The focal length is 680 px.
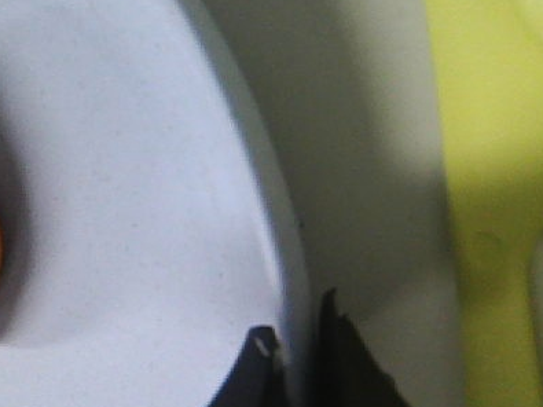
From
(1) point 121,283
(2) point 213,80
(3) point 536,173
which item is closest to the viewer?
(3) point 536,173

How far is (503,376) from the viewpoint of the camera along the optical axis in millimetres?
111

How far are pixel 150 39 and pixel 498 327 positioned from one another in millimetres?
85

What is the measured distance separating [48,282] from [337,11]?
0.093 m

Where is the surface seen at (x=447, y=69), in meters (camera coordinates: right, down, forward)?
(0.030, -0.023, 0.113)

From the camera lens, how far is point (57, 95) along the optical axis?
15.2cm

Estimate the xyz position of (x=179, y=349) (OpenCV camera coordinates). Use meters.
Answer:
(-0.019, 0.031, 0.144)

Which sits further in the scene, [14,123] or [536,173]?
[14,123]

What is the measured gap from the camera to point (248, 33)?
0.452ft

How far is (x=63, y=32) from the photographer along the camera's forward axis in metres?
0.147

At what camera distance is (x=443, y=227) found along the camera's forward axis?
117mm

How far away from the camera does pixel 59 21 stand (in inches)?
5.78

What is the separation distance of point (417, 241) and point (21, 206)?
0.098m

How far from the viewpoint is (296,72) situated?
13.2 cm

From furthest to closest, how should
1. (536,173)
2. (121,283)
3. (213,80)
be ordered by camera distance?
(121,283)
(213,80)
(536,173)

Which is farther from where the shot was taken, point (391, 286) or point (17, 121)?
point (17, 121)

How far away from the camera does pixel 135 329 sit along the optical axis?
0.151 m

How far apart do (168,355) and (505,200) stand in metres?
0.078

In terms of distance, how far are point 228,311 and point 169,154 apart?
0.034 m

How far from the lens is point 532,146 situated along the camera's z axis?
10.6cm

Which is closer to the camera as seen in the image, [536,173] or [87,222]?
[536,173]

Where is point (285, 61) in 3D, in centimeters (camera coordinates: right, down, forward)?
(0.3, -2.8, 13.3)
